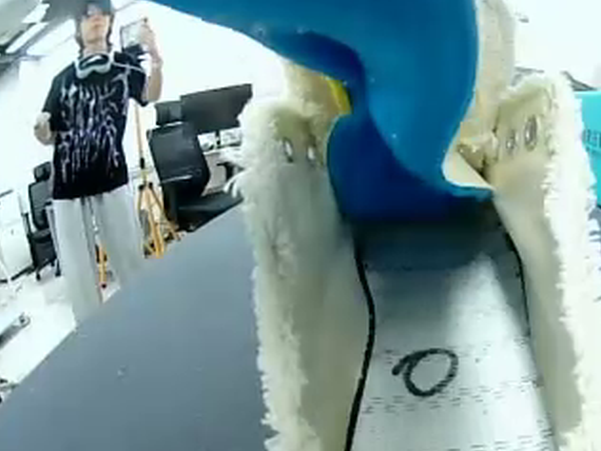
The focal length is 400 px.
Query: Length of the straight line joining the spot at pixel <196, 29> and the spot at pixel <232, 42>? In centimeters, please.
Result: 39.7 centimeters
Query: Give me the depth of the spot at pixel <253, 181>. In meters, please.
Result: 0.106 meters
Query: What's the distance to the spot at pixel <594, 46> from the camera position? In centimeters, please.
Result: 229.5 centimeters
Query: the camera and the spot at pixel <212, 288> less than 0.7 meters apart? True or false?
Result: true
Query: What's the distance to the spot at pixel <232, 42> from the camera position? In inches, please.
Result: 118.8 inches
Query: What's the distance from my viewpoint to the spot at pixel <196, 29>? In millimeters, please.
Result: 3061 millimeters
